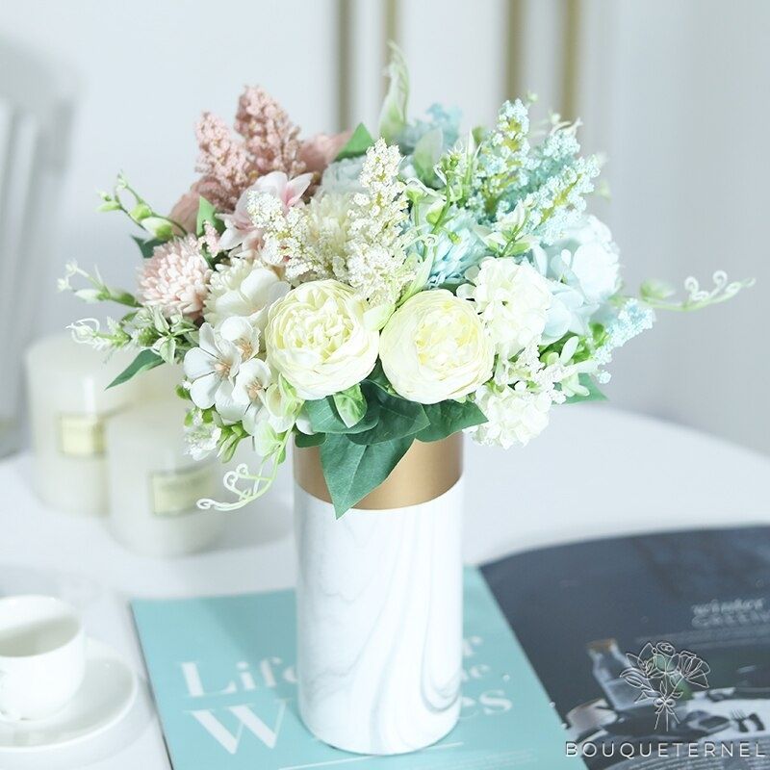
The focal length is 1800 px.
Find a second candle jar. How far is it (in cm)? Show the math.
Pixel: (160, 484)
Edge pixels: (141, 407), (177, 553)
Span in the image = sqrt((177 - 141)^2 + (553 - 407)^2) = 150 px
Actual span ≈ 11.3 cm
Depth = focal length * actual span / span in the image = 1800 * 11.3 / 150 = 135.6 cm
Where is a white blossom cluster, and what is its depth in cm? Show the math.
Pixel: (345, 232)
Edge pixels: (264, 245), (406, 218)
Span in the image = sqrt((406 - 264)^2 + (245 - 218)^2) = 145 px
Actual span ≈ 8.0 cm
Depth = focal length * actual span / span in the image = 1800 * 8.0 / 145 = 99.3 cm
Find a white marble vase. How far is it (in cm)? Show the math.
Pixel: (378, 621)
Edge pixels: (378, 754), (424, 445)
Span in the image = sqrt((424 - 378)^2 + (754 - 445)^2) = 312 px
Actual span ≈ 19.3 cm
Depth = focal length * actual span / span in the image = 1800 * 19.3 / 312 = 111.3 cm
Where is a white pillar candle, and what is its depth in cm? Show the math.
Pixel: (72, 421)
Edge pixels: (72, 340), (72, 511)
Span in the image = 511 - 340 = 171 px
Actual span ≈ 13.4 cm
Depth = focal length * actual span / span in the image = 1800 * 13.4 / 171 = 141.1 cm
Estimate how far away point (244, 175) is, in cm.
109.3
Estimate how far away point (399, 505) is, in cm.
108.0
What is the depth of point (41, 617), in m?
1.174
